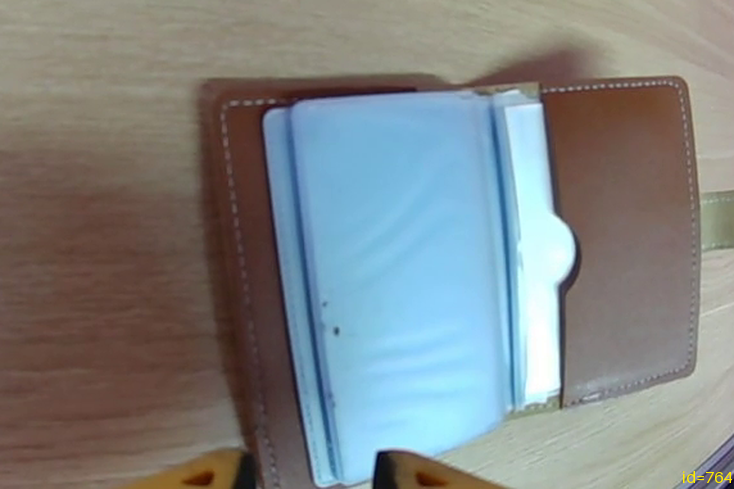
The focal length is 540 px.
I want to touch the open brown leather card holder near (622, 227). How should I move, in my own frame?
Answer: right: 3.8 inches / up: 0.4 inches / forward: 2.7 inches
